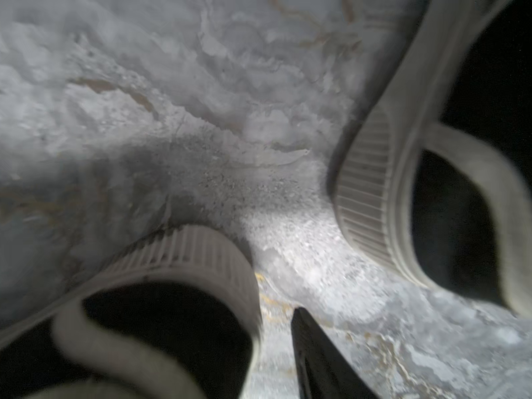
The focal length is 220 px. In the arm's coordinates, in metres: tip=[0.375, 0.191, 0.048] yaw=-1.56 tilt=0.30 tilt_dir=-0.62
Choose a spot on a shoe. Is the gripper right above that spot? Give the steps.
Shoe: at (158, 326)
Spot straight below the gripper: (226, 271)
Error right in the image ≈ -0.029 m
Error up in the image ≈ 0.014 m, ignoring height (the point only appears below the landing spot because of the viewpoint)
Image right, in the arm's axes = (cos(yaw), sin(yaw)) = (cos(-1.56), sin(-1.56)) = (0.011, -1.000)
Image up, in the arm's axes = (-sin(yaw), cos(yaw)) = (1.000, 0.011)
Move = error right * image right + error up * image up = -0.029 * (0.011, -1.000) + 0.014 * (1.000, 0.011) = (0.014, 0.029) m
New position = tip + move = (0.375, 0.191) + (0.014, 0.029) = (0.389, 0.220) m
Distance to move = sqrt(0.014^2 + 0.029^2) = 0.032 m
Lined up (within 0.02 m)? 0.032 >= 0.02, so no
